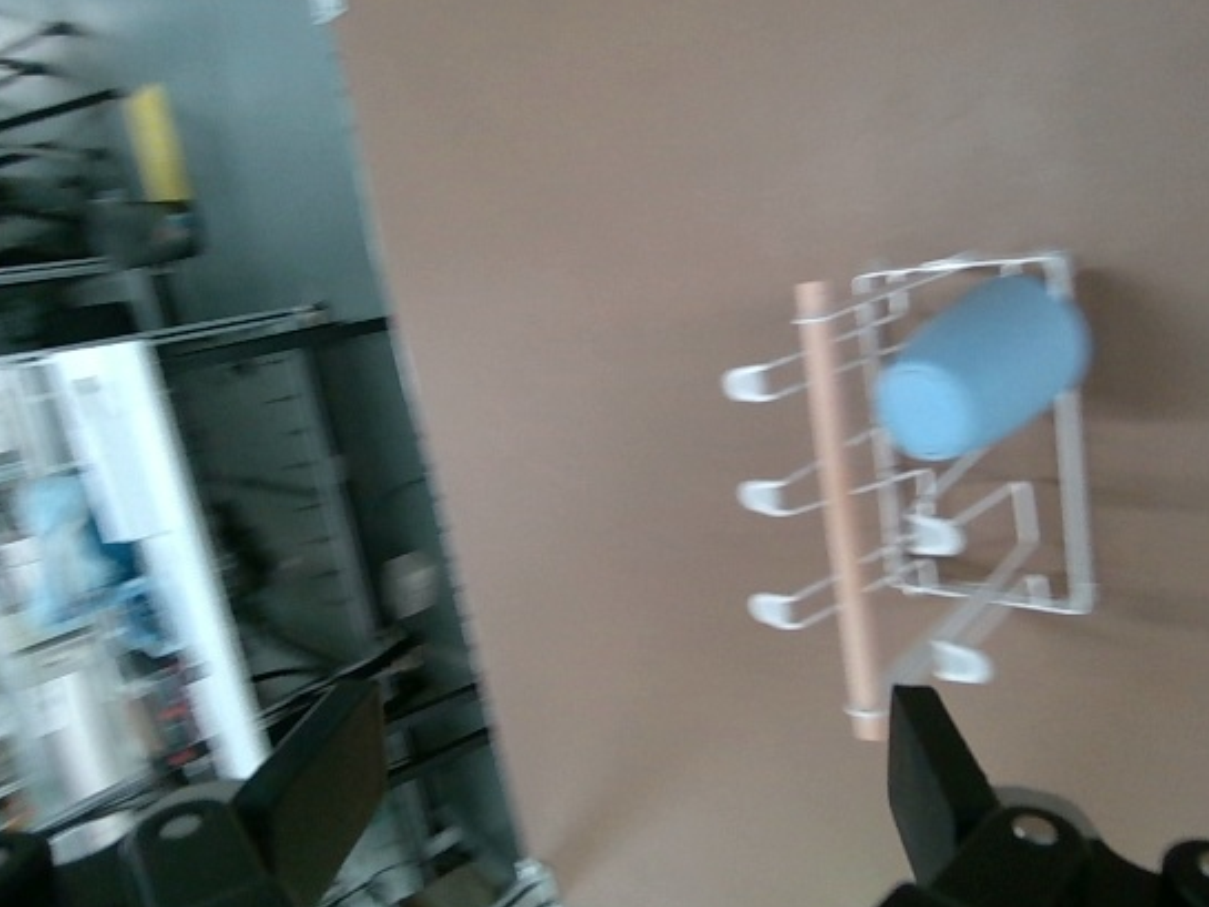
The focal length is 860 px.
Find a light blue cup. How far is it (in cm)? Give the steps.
Position in the image: (990, 362)
Edges: (940, 313), (1022, 426)
Apparent span = sqrt((1022 - 940)^2 + (426 - 313)^2) = 140 px
Actual span: about 7.1 cm
Depth = focal length * actual span / apparent span = 860 * 7.1 / 140 = 43.6 cm
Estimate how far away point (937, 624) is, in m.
0.624
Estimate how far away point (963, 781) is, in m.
0.119
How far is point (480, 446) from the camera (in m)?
0.945
